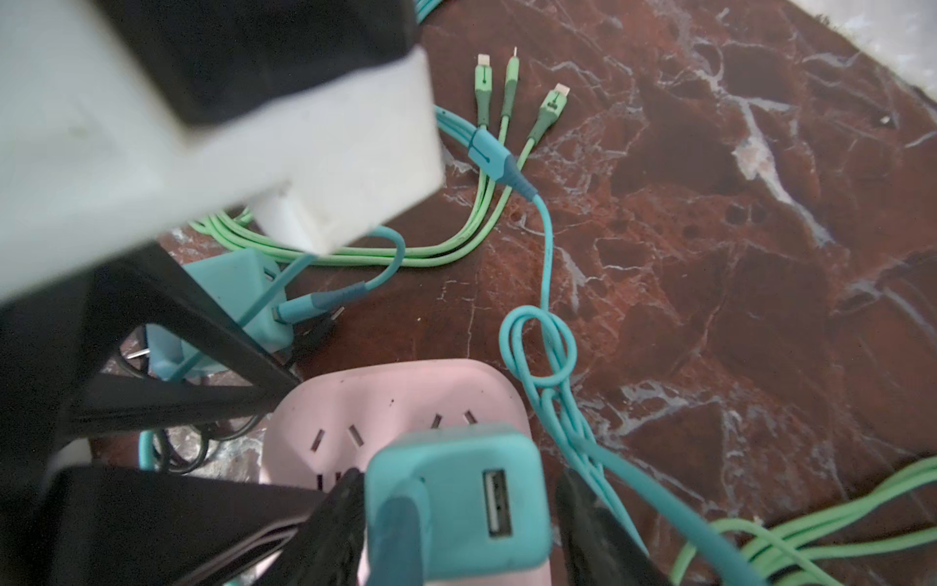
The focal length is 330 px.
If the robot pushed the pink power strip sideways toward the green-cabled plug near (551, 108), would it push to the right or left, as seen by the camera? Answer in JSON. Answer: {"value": "right"}
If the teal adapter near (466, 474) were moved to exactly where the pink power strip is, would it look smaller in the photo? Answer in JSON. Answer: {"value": "yes"}
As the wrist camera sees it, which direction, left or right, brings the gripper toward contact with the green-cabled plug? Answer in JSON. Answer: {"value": "right"}
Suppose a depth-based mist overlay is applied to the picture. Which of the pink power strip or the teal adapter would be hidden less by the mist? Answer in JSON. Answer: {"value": "the teal adapter"}
